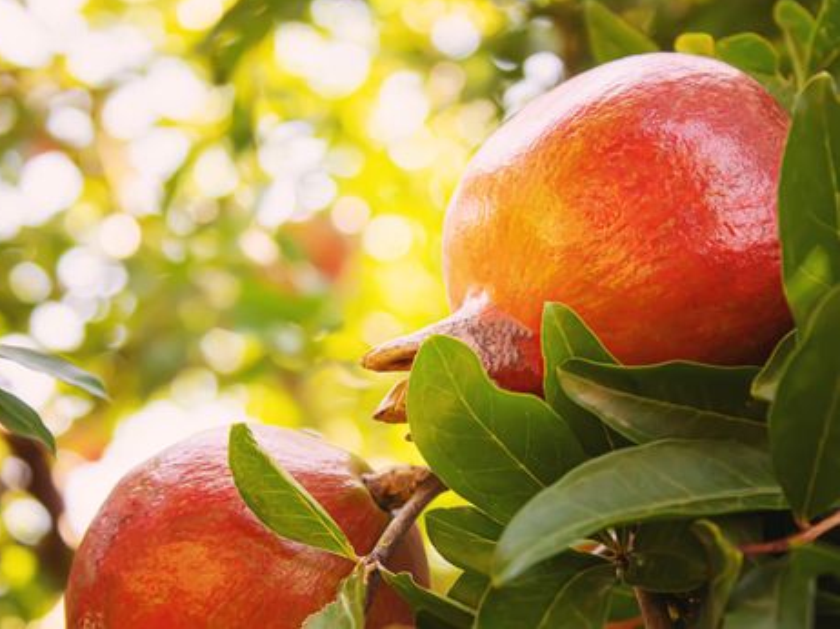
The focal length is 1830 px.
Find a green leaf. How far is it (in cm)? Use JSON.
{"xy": [635, 495], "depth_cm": 35.0}
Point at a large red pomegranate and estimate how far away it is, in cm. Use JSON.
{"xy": [619, 220], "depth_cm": 40.8}
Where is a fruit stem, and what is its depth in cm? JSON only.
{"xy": [400, 528], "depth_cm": 42.4}
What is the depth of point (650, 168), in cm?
40.9
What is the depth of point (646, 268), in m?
0.404
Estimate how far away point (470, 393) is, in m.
0.387
